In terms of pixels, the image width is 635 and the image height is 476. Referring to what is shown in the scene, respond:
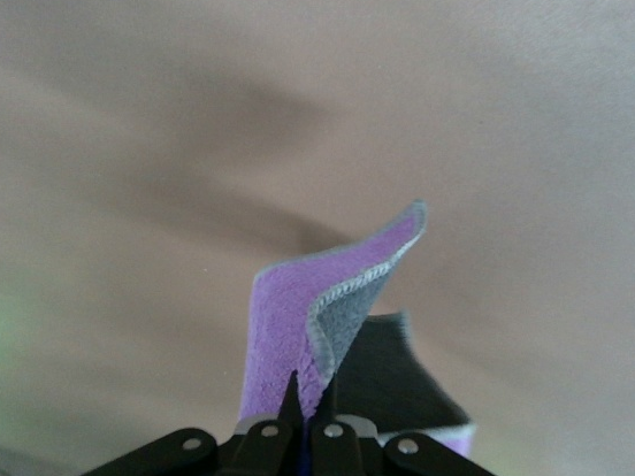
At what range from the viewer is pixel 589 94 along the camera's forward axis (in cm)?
22.9

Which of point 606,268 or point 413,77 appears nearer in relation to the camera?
point 413,77

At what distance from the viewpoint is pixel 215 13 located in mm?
228

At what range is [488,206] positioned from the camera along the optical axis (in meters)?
0.276

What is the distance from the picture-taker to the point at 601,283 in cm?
30.1

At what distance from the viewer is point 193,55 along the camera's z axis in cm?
24.2

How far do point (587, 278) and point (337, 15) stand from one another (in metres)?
0.240

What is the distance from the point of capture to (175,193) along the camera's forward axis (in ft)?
0.974

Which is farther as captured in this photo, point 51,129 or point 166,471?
point 51,129

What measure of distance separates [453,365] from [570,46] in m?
0.256

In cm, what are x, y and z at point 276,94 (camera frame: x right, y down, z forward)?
(-2.2, -7.9, 24.9)

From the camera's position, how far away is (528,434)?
42.2 centimetres

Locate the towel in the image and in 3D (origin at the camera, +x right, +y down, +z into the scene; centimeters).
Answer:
(297, 314), at (-1.1, 4.3, 25.2)

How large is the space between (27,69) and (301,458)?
0.850ft

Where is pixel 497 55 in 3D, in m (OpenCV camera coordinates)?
(0.092, -0.093, 0.223)

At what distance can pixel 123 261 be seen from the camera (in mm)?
339

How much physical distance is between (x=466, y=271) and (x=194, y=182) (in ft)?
0.635

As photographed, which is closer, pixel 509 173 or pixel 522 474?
pixel 509 173
